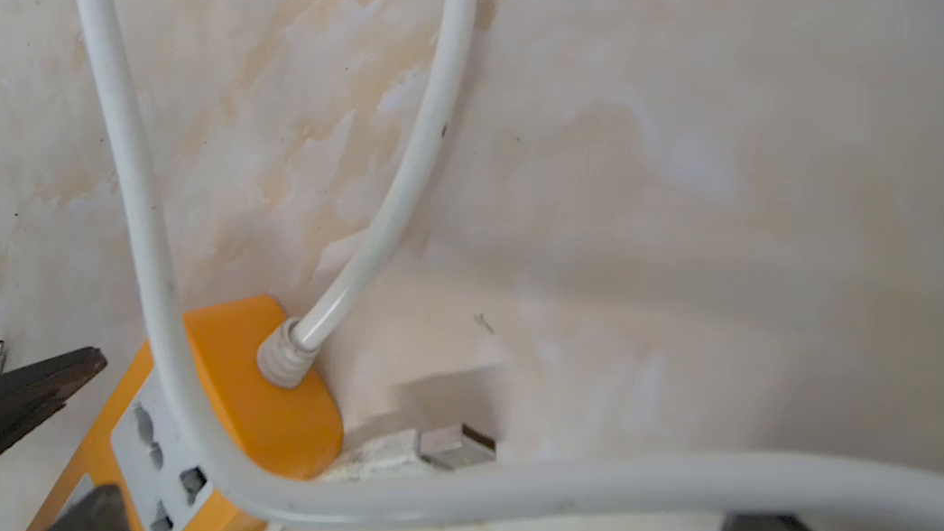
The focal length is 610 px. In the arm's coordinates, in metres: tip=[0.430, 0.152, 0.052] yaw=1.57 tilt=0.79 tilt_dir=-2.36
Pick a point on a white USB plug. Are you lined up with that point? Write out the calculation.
White USB plug: at (456, 443)
Spot straight below the gripper: (537, 454)
Gap right in the picture ≈ -0.018 m
Gap up in the picture ≈ 0.000 m
Picture right, in the arm's axes = (cos(yaw), sin(yaw)) = (cos(1.57), sin(1.57)) = (0.001, 1.000)
Picture up, in the arm's axes = (-sin(yaw), cos(yaw)) = (-1.000, 0.001)
Move = gap right × picture right + gap up × picture up = -0.018 × (0.001, 1.000) + 0.000 × (-1.000, 0.001) = (0.000, -0.018) m
New position = tip + move = (0.430, 0.152) + (0.000, -0.018) = (0.430, 0.134) m
Length of the move = √(0.000² + (-0.018)²) = 0.018 m
Lined up (within 0.02 m)? 0.018 < 0.02, so yes
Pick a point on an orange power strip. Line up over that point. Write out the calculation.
Orange power strip: at (276, 415)
Spot straight below the gripper: (537, 454)
Gap right in the picture ≈ -0.058 m
Gap up in the picture ≈ 0.002 m
Picture right, in the arm's axes = (cos(yaw), sin(yaw)) = (cos(1.57), sin(1.57)) = (0.001, 1.000)
Picture up, in the arm's axes = (-sin(yaw), cos(yaw)) = (-1.000, 0.001)
Move = gap right × picture right + gap up × picture up = -0.058 × (0.001, 1.000) + 0.002 × (-1.000, 0.001) = (-0.002, -0.058) m
New position = tip + move = (0.430, 0.152) + (-0.002, -0.058) = (0.428, 0.094) m
Length of the move = √((-0.002)² + (-0.058)²) = 0.058 m
Already lined up (within 0.02 m)? 0.058 ≥ 0.02, so no
